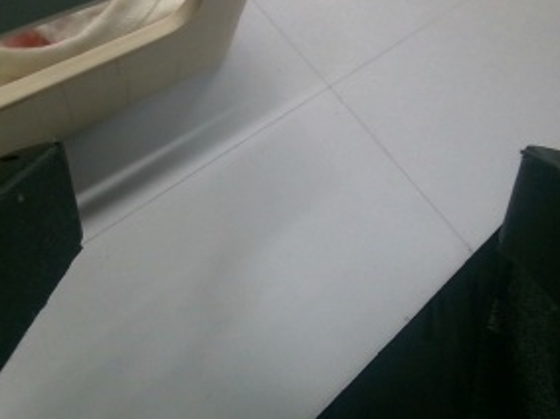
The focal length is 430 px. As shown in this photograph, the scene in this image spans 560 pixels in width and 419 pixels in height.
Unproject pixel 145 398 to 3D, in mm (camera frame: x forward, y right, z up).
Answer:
(151, -48, -67)

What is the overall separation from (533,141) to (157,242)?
0.21 meters

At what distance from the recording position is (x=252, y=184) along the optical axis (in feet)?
0.62

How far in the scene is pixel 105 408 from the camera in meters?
0.15

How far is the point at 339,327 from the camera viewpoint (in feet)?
0.59

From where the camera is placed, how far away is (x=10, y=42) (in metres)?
0.13

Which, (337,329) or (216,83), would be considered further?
(216,83)

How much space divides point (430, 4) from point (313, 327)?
207mm

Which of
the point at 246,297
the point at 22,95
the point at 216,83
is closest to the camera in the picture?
the point at 22,95

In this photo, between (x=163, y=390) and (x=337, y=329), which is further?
(x=337, y=329)

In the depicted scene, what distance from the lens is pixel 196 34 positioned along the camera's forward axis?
166 millimetres

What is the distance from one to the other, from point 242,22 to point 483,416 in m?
0.22

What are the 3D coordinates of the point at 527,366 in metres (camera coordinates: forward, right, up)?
(0.197, 0.110, -0.070)

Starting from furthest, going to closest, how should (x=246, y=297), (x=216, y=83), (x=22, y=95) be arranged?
(x=216, y=83)
(x=246, y=297)
(x=22, y=95)

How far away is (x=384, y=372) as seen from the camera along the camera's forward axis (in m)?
0.18

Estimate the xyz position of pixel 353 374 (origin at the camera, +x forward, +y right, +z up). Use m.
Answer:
(0.174, 0.029, -0.066)

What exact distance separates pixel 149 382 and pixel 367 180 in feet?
0.42

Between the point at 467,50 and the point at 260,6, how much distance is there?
0.13 m

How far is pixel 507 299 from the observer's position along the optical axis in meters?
0.20

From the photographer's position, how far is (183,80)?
0.20 m

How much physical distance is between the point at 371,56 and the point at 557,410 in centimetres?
19.0

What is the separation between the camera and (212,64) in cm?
20.3
